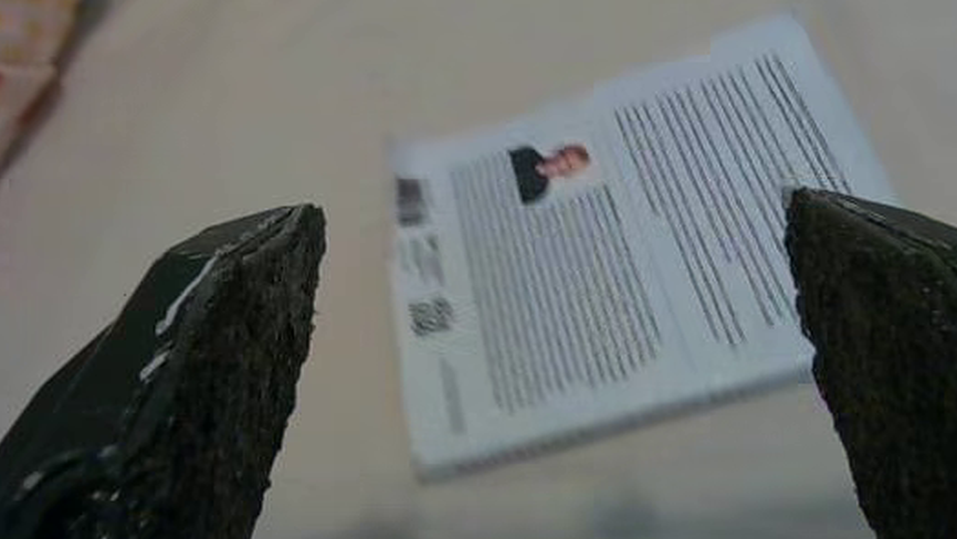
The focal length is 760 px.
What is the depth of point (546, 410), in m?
0.262
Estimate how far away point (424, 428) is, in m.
0.268
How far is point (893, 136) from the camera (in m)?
0.306
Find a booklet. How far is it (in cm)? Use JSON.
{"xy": [592, 282], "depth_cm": 28.7}
